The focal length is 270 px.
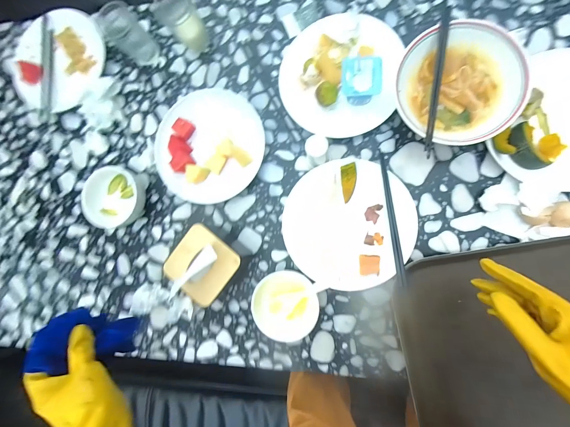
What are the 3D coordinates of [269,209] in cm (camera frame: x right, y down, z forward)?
(-3.0, -0.8, 52.2)

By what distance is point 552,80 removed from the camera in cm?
45.3

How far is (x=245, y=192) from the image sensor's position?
0.53 metres

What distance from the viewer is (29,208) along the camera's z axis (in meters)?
0.62

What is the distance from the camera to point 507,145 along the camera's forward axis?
431mm

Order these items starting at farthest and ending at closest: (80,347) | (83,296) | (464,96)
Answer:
(83,296)
(464,96)
(80,347)

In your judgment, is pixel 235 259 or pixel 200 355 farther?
pixel 200 355

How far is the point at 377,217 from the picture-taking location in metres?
0.48

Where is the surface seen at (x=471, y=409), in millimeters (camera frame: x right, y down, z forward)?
(312, 328, 449)

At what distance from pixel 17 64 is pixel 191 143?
17.21 inches

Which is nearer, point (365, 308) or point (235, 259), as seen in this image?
point (235, 259)

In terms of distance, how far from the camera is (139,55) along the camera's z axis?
0.55 m

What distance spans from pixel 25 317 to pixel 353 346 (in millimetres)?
712

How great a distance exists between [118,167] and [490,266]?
2.152 ft

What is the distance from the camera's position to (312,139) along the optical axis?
443mm

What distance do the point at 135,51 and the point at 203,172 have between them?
28.5 centimetres

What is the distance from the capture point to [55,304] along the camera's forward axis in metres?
0.59

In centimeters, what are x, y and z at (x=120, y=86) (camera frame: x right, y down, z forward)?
(-35.3, -27.3, 57.7)

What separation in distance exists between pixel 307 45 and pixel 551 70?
0.41m

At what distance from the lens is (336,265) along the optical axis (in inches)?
18.83

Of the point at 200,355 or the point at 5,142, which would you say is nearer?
the point at 200,355

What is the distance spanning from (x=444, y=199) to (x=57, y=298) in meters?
0.82

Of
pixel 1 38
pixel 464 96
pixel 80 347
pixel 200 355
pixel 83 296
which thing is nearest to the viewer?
pixel 80 347
